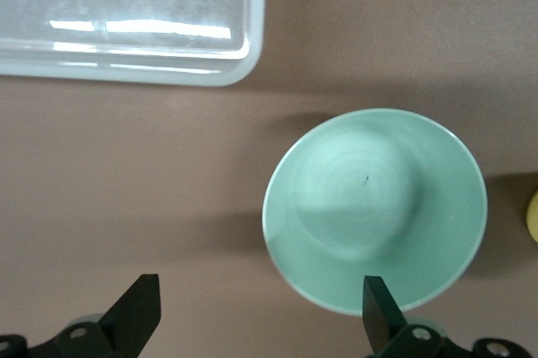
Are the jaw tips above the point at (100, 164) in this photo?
no
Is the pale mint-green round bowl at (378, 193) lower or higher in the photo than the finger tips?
higher
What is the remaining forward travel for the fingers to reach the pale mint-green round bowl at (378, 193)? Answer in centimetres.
roughly 6.9 centimetres
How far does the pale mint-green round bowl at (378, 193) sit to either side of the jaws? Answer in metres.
0.074 metres to the right
